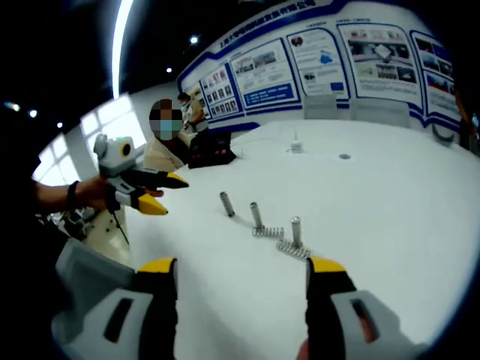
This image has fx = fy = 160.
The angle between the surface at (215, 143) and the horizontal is 54 deg.
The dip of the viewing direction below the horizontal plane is 26 deg.
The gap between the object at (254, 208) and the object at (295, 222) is 7 cm.
